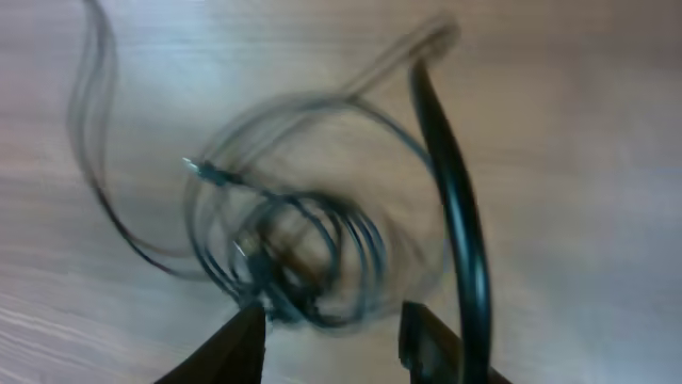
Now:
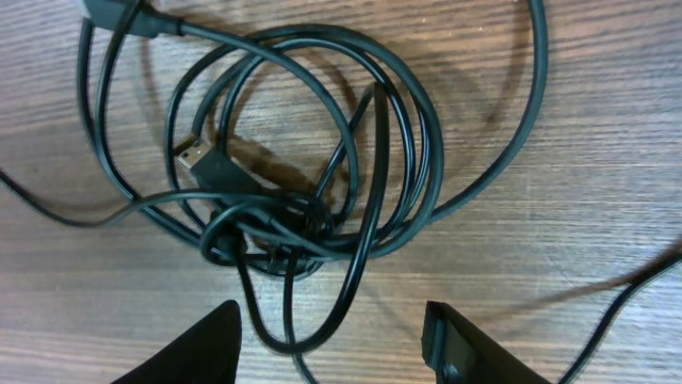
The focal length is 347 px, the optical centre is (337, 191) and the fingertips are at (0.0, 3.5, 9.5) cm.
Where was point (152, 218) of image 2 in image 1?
[209, 271]
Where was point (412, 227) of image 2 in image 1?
[362, 317]
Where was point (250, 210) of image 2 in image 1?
[271, 285]
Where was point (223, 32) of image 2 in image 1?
[269, 194]
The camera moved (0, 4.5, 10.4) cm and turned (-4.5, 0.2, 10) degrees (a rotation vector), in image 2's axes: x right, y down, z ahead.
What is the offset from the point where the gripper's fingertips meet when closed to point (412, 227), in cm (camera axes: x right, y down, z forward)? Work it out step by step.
Same point in image 1: (362, 317)
Lens distortion: small
Corrected for the turn = (362, 317) rotated by (4.5, -0.2, -10) degrees = (379, 281)
Disparity in y = 281 - 227 = 54 px
Pixels from centre = 281 - 191 = 90 px
Depth = (focal length * move down - pixels from centre * move ahead) / disparity = (347 * 4.5 - 90 * 10.4) / 54 = (1561.5 - 936) / 54 = 625.5 / 54 = 11.6 cm
Right of the camera = (x - centre x) * depth / focal length = (412 - 337) * 11.6 / 347 = 2.5 cm
Down from the camera = (y - centre y) * depth / focal length = (227 - 191) * 11.6 / 347 = 1.2 cm
Offset = (right, down, depth) - fingertips = (2.5, 1.2, 11.6) - (0.0, 3.5, 9.5) = (2.5, -2.3, 2.1) cm
Between the fingers? no
